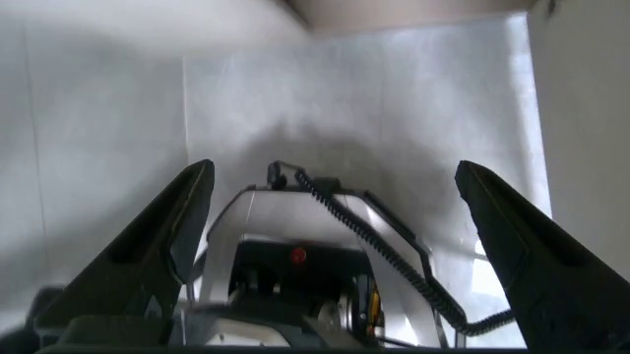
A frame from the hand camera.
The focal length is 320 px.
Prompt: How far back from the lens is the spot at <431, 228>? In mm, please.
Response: About 790 mm.

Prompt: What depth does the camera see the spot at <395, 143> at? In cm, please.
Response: Its depth is about 78.5 cm.

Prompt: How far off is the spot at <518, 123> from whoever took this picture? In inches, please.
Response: Looks like 27.5 in.

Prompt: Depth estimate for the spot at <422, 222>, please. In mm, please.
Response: That's 794 mm.

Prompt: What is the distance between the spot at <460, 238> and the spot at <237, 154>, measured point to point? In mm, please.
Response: About 629 mm.

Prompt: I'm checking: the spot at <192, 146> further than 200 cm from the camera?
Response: No.

